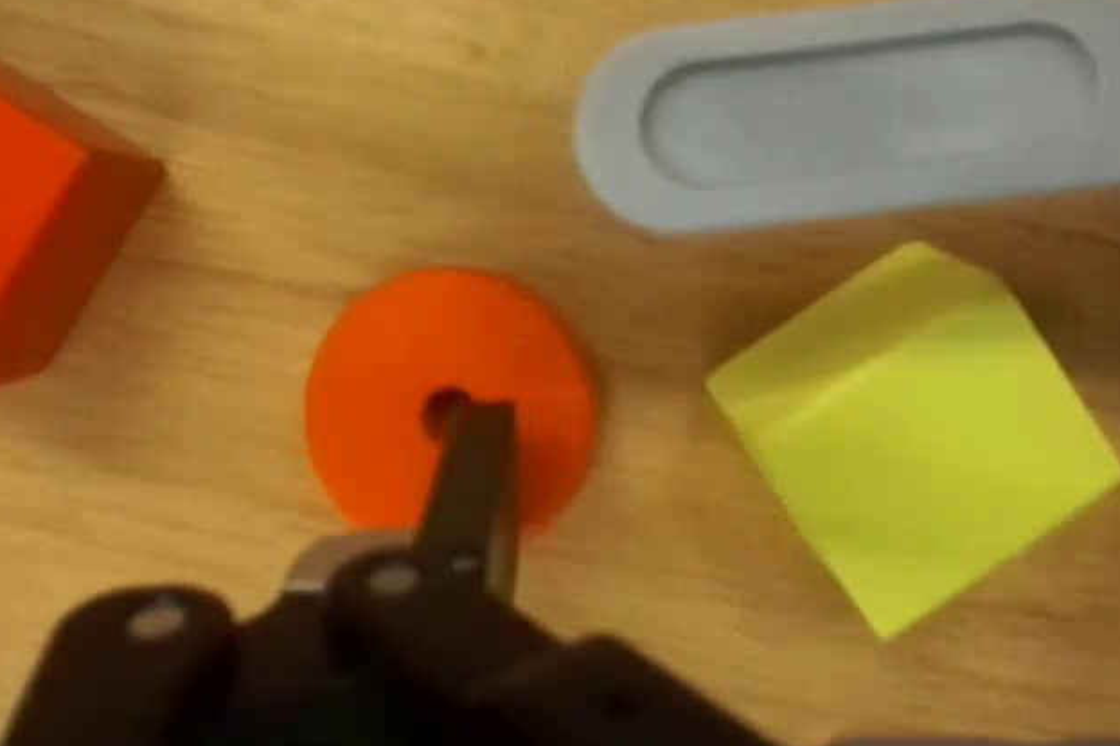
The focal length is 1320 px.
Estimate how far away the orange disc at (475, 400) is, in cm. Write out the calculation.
Real size ≈ 3.6 cm
Edge pixels: (304, 394), (599, 406)
Size in pixels = √((599 - 304)² + (406 - 394)²) = 295 px
Distance from the camera = focal length · real size / size in pixels = 1320 · 3.6 / 295 = 16.1 cm
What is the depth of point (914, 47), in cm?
12.0
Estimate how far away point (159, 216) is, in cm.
17.1
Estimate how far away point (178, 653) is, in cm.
10.3
